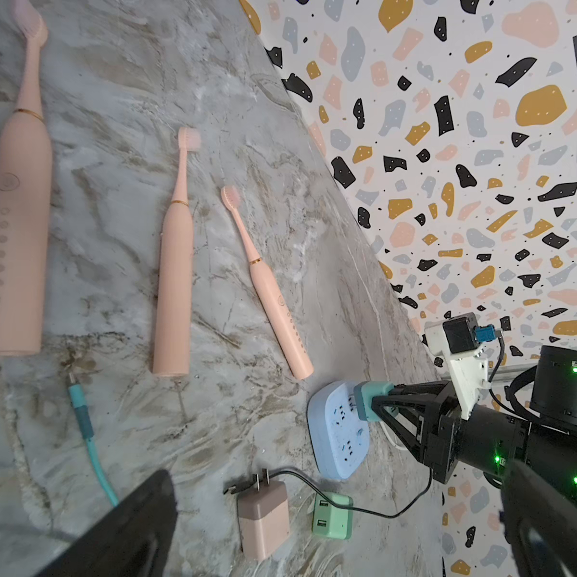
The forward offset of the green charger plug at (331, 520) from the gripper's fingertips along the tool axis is 15 centimetres.
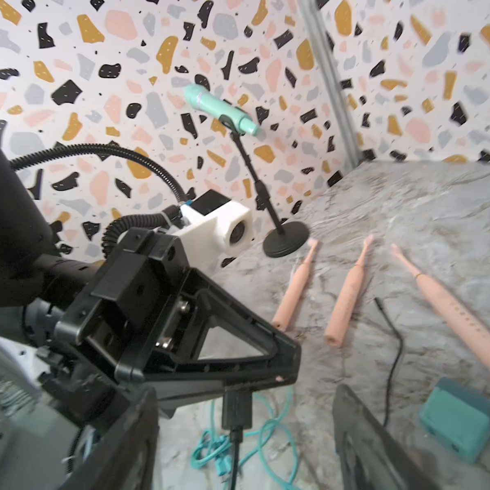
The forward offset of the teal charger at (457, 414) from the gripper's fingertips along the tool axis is 8 centimetres.
